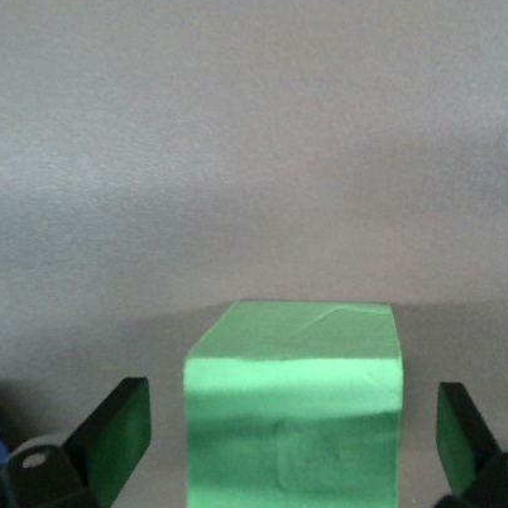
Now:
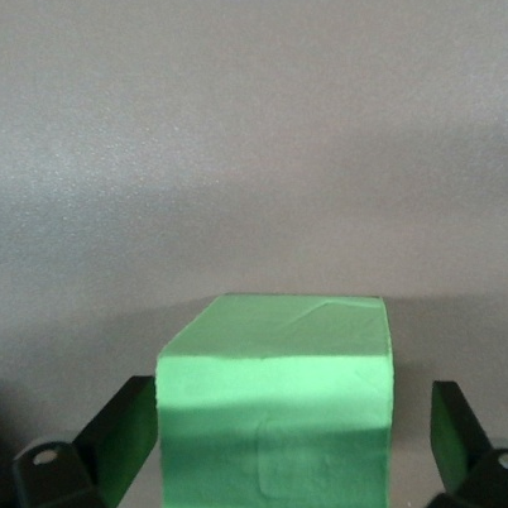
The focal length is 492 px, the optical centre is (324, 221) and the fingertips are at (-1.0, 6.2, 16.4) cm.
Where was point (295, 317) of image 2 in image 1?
[309, 323]
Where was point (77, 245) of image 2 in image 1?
[101, 253]
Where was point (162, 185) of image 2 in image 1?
[182, 196]
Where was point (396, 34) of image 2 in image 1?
[403, 57]
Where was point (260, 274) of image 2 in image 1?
[274, 282]
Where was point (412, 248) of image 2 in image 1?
[418, 257]
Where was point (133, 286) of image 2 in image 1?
[153, 292]
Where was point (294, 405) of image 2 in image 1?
[310, 405]
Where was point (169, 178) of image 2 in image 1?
[189, 190]
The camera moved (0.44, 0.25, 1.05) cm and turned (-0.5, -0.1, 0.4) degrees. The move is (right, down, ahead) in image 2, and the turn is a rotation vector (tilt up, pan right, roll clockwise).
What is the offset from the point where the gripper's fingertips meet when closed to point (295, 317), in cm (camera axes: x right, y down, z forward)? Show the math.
Match in image 1: (309, 323)
Lens distortion: small
With the camera's turn undone = (309, 323) rotated by (0.5, 0.1, -0.4) degrees = (311, 319)
Disparity in x = 311 - 295 = 16 px
Pixels from centre = 311 - 324 = -13 px
Depth = (focal length * move right - pixels from centre * move ahead) / disparity = (492 * 0.44 - (-13) * 1.05) / 16 = (216.48 - (-13.65)) / 16 = 230.13 / 16 = 14.4 cm
Right of the camera = (x - centre x) * depth / focal length = (295 - 324) * 14.4 / 492 = -0.8 cm
Down from the camera = (y - centre y) * depth / focal length = (317 - 221) * 14.4 / 492 = 2.8 cm
Offset = (right, down, depth) - fingertips = (-0.8, 2.8, 14.4) - (-1.0, 6.2, 16.4) = (0.2, -3.4, -2.0) cm
Is that point where the fingertips would close? no
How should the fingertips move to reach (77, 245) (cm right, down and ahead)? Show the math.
Match in image 1: (101, 253)
Lens distortion: small
With the camera's turn undone = (101, 253) rotated by (0.5, 0.1, -0.4) degrees = (102, 250)
Disparity in x = 102 - 77 = 25 px
Pixels from centre = 102 - 324 = -222 px
Depth = (focal length * move right - pixels from centre * move ahead) / disparity = (492 * 0.44 - (-222) * 1.05) / 25 = (216.48 - (-233.1)) / 25 = 449.58 / 25 = 18.0 cm
Right of the camera = (x - centre x) * depth / focal length = (77 - 324) * 18.0 / 492 = -9.0 cm
Down from the camera = (y - centre y) * depth / focal length = (245 - 221) * 18.0 / 492 = 0.9 cm
Offset = (right, down, depth) - fingertips = (-9.0, 0.9, 18.0) - (-1.0, 6.2, 16.4) = (-8.0, -5.3, 1.6) cm
Is that point where the fingertips would close? no
